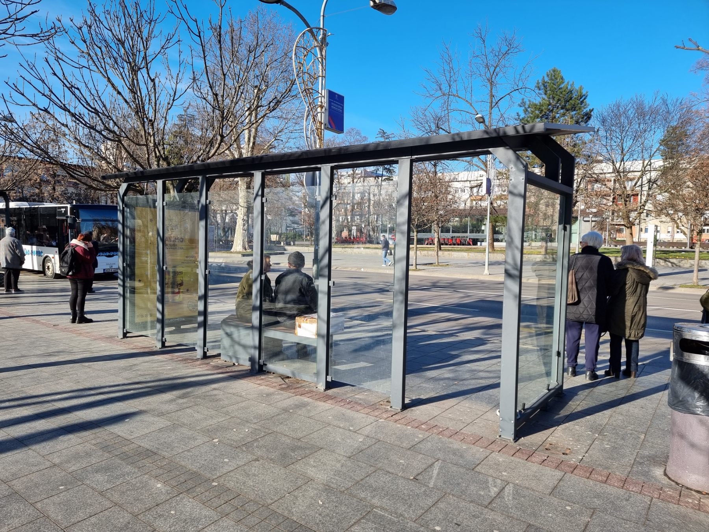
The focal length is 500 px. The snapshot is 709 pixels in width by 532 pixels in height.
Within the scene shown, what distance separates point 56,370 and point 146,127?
220 inches

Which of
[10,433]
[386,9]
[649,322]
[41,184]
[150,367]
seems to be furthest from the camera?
[41,184]

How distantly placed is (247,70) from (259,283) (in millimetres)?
5734

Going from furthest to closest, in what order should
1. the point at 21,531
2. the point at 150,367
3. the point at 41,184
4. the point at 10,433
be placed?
the point at 41,184, the point at 150,367, the point at 10,433, the point at 21,531

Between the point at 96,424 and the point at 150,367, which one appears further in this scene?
the point at 150,367

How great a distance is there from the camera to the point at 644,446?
4.31m

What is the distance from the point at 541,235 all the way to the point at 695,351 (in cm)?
170

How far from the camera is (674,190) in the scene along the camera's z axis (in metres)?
21.0

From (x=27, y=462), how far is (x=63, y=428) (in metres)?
0.71

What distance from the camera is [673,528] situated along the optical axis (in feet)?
10.0

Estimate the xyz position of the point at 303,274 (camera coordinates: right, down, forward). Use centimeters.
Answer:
(-61, 10, 598)

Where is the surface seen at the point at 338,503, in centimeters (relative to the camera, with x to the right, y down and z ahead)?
(-11, 157, 330)

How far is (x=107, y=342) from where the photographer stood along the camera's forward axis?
805 cm

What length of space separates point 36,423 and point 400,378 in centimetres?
345

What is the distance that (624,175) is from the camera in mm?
32125

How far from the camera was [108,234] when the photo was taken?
19.4 meters

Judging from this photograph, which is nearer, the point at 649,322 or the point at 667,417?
the point at 667,417

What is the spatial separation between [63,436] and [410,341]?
561 centimetres

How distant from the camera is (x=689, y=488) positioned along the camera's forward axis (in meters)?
3.55

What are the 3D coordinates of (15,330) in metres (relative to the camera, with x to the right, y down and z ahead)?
(-6.10, 1.16, 8.98)

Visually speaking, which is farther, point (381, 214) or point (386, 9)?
point (386, 9)

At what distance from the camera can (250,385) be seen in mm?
5836

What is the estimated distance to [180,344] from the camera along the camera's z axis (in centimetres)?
789
